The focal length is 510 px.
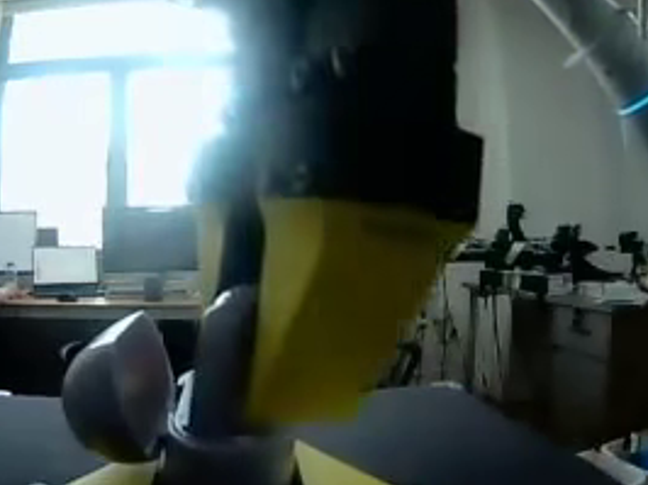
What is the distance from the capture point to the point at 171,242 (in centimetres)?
227.2

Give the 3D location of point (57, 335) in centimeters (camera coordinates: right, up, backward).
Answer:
(-111.6, -39.6, -193.3)

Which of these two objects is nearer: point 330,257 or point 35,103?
point 330,257

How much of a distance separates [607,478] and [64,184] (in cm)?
296.0

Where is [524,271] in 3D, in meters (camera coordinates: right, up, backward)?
(0.864, -0.118, -2.073)

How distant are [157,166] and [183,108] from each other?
1.252 feet

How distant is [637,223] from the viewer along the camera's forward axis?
2.790 meters

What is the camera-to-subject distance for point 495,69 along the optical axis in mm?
2863

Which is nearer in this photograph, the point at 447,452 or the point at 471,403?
the point at 447,452

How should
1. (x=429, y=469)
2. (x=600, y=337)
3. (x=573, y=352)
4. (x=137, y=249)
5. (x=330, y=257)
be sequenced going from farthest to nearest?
(x=137, y=249), (x=573, y=352), (x=600, y=337), (x=429, y=469), (x=330, y=257)

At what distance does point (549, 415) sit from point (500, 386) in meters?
0.462

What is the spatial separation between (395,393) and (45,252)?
2004 millimetres

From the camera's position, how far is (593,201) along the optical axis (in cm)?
282.9

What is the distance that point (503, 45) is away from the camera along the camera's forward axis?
2833 millimetres

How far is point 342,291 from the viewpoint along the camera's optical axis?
2.58 inches

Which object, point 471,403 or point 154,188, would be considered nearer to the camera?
point 471,403

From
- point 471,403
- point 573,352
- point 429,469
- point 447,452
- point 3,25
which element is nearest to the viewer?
point 429,469

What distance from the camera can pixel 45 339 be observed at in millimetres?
1925

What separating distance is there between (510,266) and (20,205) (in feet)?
8.673

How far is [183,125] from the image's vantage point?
2.844 metres

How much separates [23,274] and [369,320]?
2.556 m

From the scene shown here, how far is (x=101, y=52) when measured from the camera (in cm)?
272.5

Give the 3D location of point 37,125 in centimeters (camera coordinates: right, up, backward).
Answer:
(-167.5, 71.8, -265.3)
